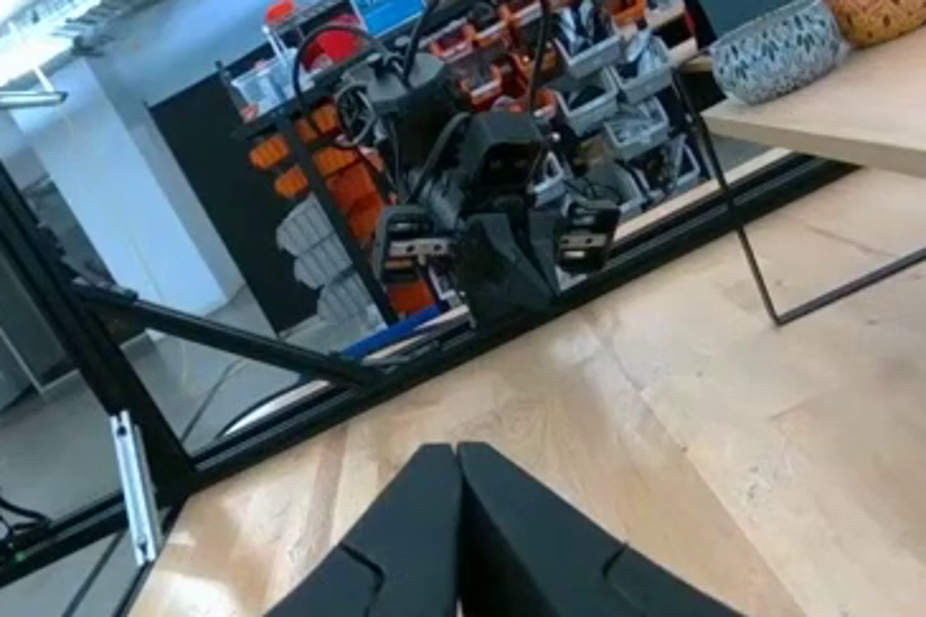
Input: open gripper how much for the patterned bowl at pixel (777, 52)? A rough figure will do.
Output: Approximately 4 centimetres
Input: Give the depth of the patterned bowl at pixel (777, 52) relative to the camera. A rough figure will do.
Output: Approximately 42 centimetres
